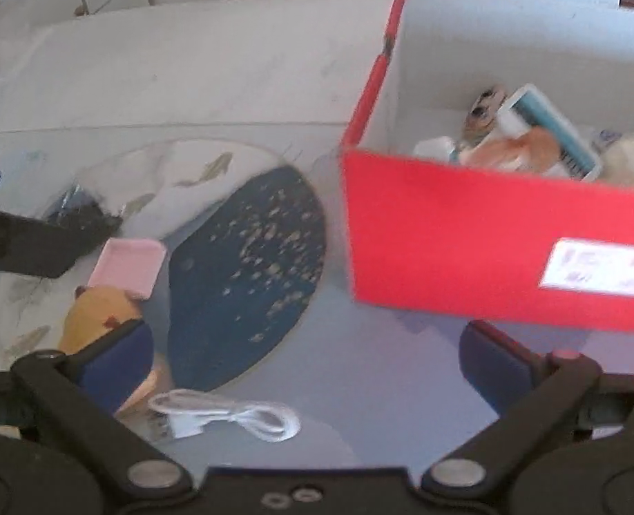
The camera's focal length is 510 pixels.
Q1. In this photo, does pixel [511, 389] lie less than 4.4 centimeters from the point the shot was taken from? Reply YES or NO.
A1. NO

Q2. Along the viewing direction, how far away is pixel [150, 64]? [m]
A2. Approximately 0.527 meters

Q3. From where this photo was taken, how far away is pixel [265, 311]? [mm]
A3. Approximately 298 millimeters

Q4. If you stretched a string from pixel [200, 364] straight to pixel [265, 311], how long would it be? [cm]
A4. Approximately 4.9 centimeters

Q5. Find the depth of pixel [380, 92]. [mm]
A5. Approximately 267 millimeters

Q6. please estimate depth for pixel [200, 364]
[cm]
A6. Approximately 27.8 centimeters

